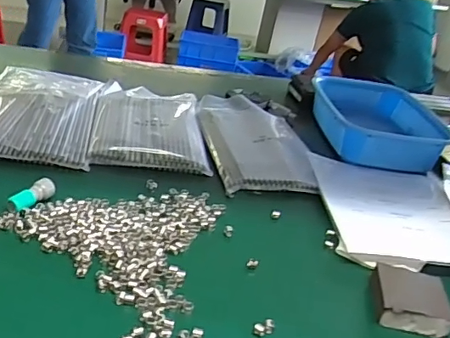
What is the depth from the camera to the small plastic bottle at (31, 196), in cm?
61.4
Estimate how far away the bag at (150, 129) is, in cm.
87.6
